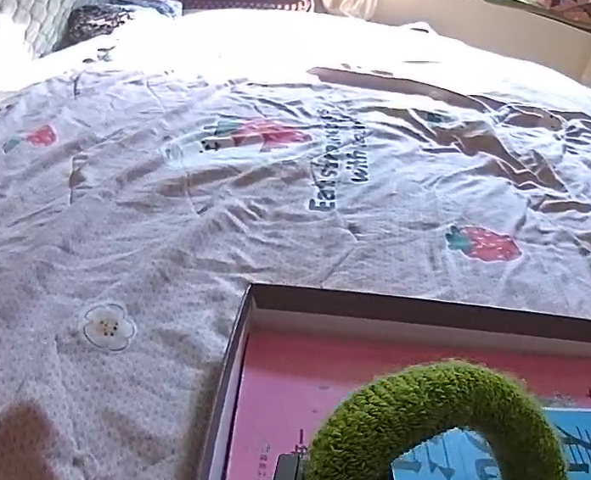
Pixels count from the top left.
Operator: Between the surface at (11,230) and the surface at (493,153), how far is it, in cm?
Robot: 54.7 cm
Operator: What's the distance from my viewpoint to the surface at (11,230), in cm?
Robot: 36.7 cm
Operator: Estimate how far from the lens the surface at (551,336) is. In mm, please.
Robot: 312 mm
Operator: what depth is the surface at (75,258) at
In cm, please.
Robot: 34.1 cm
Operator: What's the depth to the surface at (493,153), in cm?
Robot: 63.1 cm
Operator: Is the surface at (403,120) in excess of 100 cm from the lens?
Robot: no
